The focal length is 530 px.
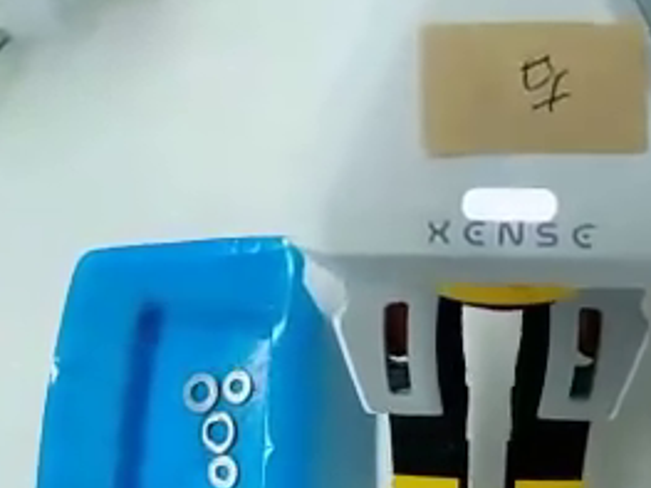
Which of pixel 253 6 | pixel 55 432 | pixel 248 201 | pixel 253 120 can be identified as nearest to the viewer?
pixel 55 432

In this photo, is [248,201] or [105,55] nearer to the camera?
[248,201]

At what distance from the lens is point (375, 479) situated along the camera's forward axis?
0.673 feet

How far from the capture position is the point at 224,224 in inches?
11.66

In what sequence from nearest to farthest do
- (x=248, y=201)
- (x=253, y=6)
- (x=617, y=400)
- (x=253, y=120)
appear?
(x=617, y=400)
(x=248, y=201)
(x=253, y=120)
(x=253, y=6)

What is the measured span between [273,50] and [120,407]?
0.857ft

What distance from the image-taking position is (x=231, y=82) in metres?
0.362

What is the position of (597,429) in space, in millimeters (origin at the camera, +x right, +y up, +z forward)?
(111, -80, 188)

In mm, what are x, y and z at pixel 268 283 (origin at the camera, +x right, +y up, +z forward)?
(-26, -17, 233)

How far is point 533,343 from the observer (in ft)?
0.436

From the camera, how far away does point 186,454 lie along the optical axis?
0.756 feet

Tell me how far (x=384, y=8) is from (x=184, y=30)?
0.420 m

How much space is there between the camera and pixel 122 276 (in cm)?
24.8

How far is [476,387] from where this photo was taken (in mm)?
213

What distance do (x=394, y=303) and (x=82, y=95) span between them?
39.9cm

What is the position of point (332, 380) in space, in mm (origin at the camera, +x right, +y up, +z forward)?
(2, -61, 234)

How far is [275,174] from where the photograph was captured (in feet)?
1.001

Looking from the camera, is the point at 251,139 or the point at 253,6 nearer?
the point at 251,139

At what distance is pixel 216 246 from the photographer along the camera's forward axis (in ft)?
0.726

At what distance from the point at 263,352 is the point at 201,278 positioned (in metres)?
0.045

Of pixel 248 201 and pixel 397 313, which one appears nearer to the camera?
pixel 397 313

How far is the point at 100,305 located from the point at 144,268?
0.113 feet

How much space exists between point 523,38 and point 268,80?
12.64 inches
